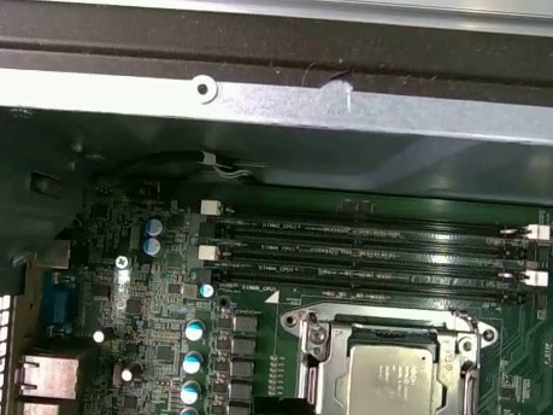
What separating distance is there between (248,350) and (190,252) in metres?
0.053

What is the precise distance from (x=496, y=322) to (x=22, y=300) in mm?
216

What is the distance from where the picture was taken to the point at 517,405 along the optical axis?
22.9cm

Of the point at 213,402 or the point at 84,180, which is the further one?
the point at 213,402

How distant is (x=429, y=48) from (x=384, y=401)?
17.9 cm

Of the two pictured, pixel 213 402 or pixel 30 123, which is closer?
pixel 30 123

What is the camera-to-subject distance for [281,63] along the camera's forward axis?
0.268 feet

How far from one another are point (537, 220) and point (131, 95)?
21.9 centimetres

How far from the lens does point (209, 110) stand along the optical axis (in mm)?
82

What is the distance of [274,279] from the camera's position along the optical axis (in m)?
0.226

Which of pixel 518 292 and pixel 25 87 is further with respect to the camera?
pixel 518 292

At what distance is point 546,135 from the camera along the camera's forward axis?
8.5 cm

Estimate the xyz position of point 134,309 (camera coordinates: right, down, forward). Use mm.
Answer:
(-68, 48, 221)

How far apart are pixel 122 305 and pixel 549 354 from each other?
20.5cm

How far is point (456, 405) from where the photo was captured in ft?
0.723

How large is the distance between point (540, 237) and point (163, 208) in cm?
17.2

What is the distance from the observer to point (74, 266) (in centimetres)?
22.1

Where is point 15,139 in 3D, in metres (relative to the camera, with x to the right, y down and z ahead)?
(-0.070, -0.018, 0.122)

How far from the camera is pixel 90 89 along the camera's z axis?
0.081 metres

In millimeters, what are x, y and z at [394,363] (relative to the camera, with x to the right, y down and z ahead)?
(54, 71, 219)

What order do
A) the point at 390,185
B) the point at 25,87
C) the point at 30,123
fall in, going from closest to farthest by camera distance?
the point at 25,87 → the point at 30,123 → the point at 390,185

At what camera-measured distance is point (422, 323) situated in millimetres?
227

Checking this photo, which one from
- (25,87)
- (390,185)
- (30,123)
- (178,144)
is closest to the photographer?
(25,87)
